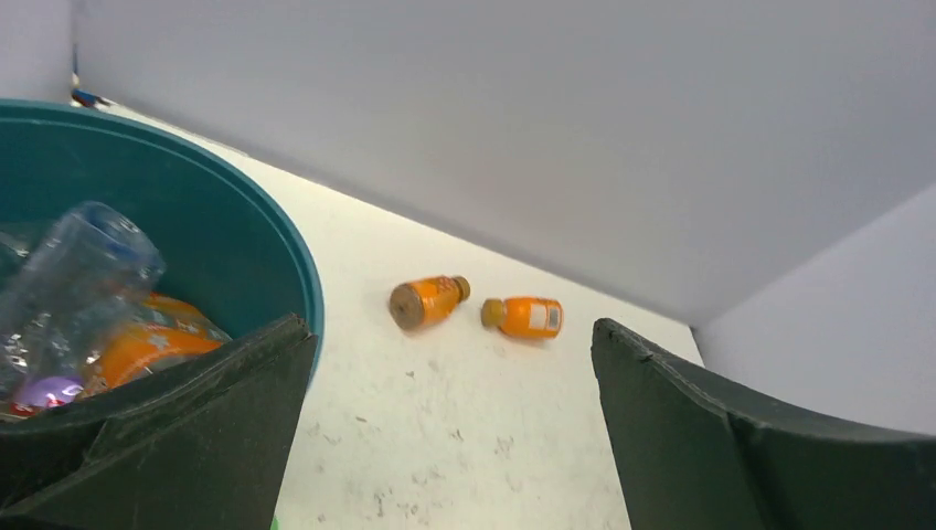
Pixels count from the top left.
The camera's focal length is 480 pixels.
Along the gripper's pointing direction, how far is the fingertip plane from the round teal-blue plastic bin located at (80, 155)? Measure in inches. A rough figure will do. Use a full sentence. Along the gripper's pointing direction, the round teal-blue plastic bin located at (80, 155) lies ahead of the fingertips by 6 inches.
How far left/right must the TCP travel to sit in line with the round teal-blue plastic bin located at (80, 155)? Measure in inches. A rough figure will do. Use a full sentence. The left-right offset of the round teal-blue plastic bin located at (80, 155) with respect to the end effector is 9 inches to the left.
